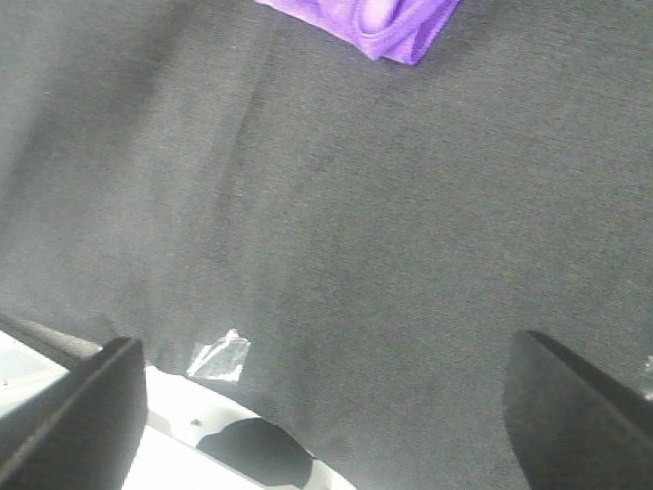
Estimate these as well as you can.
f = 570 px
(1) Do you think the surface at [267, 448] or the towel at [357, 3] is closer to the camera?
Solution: the towel at [357, 3]
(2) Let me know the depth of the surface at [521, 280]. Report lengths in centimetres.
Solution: 37.7 cm
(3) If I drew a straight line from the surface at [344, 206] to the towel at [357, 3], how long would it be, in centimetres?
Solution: 13.8 cm
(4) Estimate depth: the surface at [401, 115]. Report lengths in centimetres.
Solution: 40.5 cm
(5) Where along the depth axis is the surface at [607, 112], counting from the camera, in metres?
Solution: 0.366 m
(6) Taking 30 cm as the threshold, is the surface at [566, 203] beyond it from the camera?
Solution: yes
